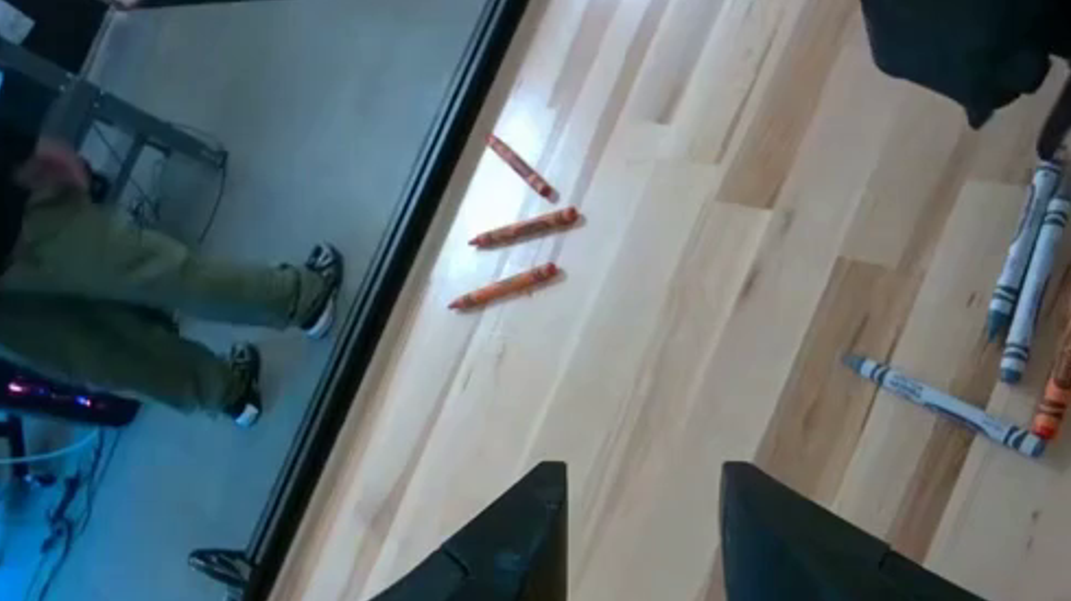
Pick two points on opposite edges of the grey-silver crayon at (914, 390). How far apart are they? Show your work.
Real size ≈ 9.1 cm
Endpoints: (844, 357), (1044, 451)
Size in the image = √((1044 - 844)² + (451 - 357)²) = 221 px
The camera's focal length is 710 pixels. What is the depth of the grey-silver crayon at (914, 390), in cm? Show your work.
Distance from the camera = focal length × real size / size in the image = 710 × 9.1 / 221 = 29.2 cm
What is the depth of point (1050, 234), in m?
0.297
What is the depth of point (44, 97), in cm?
256.6
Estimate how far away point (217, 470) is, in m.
2.300
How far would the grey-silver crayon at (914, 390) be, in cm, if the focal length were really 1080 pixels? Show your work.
Distance from the camera = focal length × real size / size in the image = 1080 × 9.1 / 221 = 44.5 cm
